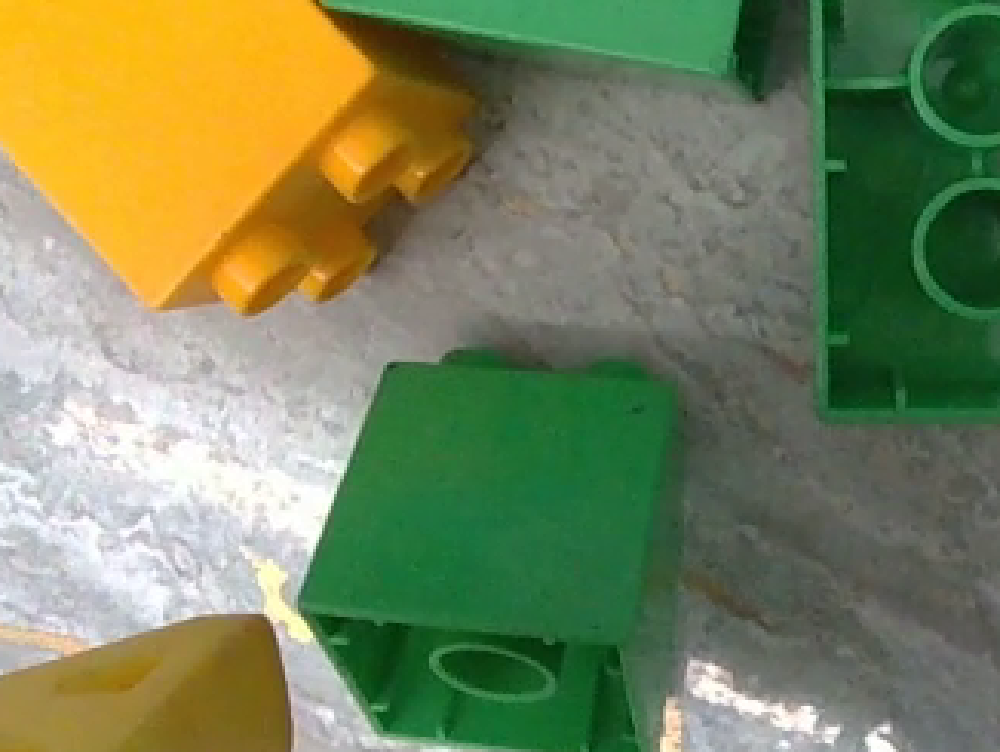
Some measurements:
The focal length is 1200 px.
To help a person at the camera spot the long green lego at (983, 78), should I tell them it's left or right of the small green lego at (498, 554)? Right
If this image had been mistakenly mirrored left-to-right, on which side of the long green lego at (983, 78) would the small green lego at (498, 554) appear, left or right? Right
Suppose a haze effect is added that grows stronger toward the bottom of the picture; which of the small green lego at (498, 554) or the long green lego at (983, 78) looks hazier? The small green lego
